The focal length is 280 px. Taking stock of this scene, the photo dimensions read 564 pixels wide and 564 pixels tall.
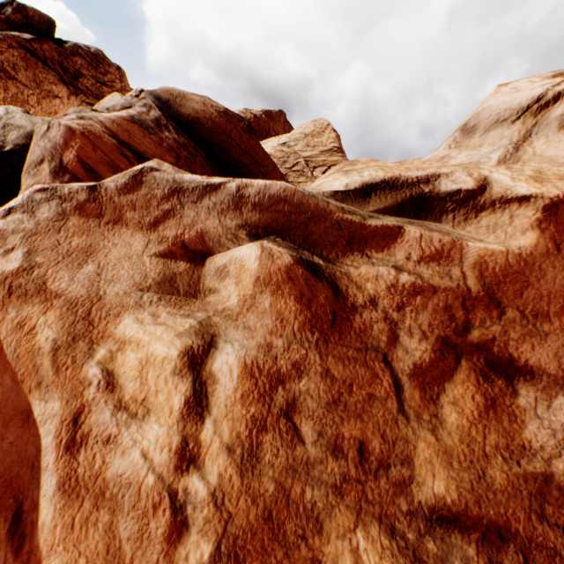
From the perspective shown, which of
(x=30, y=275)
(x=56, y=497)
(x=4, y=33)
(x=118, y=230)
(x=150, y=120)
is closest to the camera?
(x=56, y=497)

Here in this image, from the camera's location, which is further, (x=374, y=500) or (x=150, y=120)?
(x=150, y=120)

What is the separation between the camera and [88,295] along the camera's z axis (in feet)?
13.1

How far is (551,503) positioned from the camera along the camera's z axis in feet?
10.2

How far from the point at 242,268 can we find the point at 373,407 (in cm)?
237

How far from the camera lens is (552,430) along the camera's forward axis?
318cm

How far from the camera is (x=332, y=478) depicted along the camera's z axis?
3086mm

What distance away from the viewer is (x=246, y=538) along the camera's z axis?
9.18 ft

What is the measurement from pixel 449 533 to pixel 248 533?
7.05 feet

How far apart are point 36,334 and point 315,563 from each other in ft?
13.8

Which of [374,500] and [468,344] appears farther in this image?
[468,344]

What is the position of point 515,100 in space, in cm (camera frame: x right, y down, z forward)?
(347, -270, 420)

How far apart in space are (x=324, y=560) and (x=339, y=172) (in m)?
5.69

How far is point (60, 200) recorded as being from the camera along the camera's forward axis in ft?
15.4

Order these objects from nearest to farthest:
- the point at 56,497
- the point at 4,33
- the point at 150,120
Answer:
the point at 56,497 → the point at 150,120 → the point at 4,33

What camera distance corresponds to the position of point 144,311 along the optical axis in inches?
155

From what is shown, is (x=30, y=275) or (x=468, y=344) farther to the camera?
(x=30, y=275)

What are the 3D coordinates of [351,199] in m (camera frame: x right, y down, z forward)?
(1.10, -1.31, 4.49)

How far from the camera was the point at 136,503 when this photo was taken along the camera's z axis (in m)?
2.93

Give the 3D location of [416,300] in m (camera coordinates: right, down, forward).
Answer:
(1.70, 0.23, 3.57)

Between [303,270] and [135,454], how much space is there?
2.84 m

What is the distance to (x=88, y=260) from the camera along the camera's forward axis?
436 centimetres

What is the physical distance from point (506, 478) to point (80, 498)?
15.2ft
